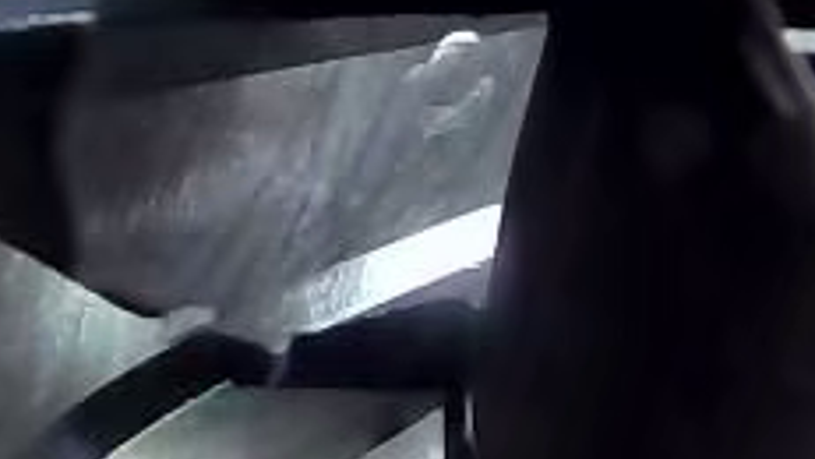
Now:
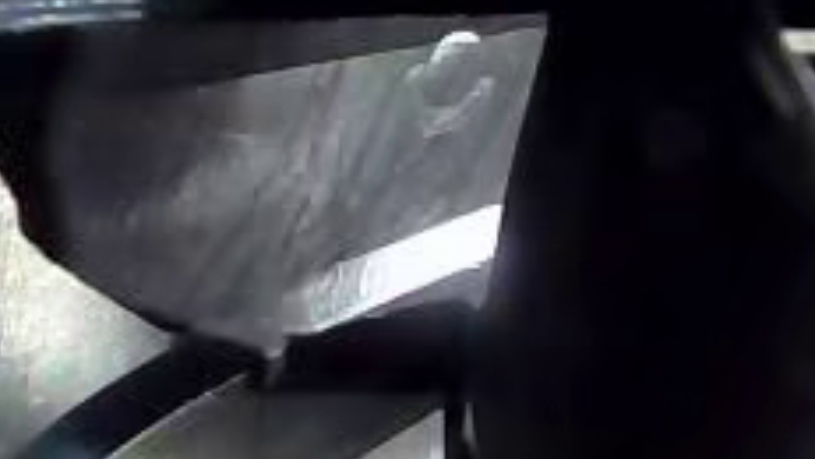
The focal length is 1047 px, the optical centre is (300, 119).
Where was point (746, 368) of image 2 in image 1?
on the gripper
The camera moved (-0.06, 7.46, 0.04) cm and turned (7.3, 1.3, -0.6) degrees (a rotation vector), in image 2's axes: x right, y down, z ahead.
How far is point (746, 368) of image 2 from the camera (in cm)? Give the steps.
In image 1: it moves with the camera, so can't triangulate
Depth by eye: about 5.5 cm
